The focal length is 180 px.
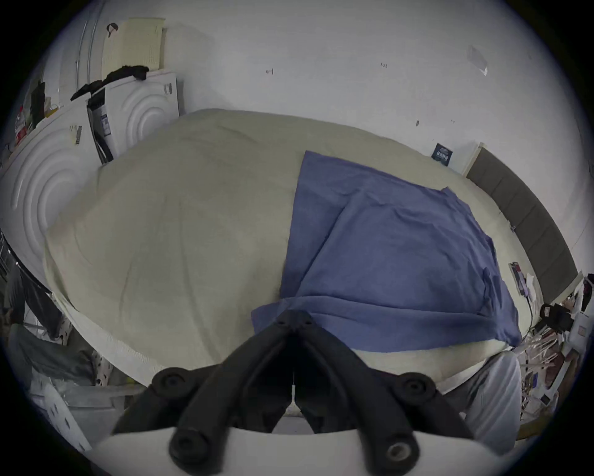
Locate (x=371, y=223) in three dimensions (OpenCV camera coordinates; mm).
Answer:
(129, -26, 287)

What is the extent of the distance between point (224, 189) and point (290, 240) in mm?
163

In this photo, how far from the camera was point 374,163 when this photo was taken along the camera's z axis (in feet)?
1.600

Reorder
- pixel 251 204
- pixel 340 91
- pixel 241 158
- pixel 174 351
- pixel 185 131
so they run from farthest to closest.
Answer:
pixel 340 91
pixel 185 131
pixel 241 158
pixel 251 204
pixel 174 351

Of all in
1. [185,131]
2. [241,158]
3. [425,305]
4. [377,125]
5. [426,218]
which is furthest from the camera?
[377,125]

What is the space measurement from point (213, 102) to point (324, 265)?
127.4 cm

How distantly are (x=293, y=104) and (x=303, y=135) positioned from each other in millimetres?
544

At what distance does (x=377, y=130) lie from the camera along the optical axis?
90.9 centimetres

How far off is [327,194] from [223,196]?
0.629 feet

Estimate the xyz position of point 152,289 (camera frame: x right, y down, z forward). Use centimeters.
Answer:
(-18.1, 6.4, 16.5)

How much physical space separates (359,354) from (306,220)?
0.664ft

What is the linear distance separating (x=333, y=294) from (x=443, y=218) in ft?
1.248

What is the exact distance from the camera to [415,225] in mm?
304

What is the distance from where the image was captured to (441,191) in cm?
44.0

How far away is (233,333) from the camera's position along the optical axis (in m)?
0.158

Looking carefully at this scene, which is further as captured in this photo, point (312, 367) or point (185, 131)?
point (185, 131)

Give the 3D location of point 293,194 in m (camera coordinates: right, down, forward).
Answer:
(-0.007, -0.080, 0.313)

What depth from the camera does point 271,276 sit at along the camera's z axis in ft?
0.681

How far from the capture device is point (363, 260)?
23.9 cm

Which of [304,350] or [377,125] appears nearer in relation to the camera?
[304,350]

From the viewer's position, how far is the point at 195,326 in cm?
15.3

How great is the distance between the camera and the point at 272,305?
0.175 meters
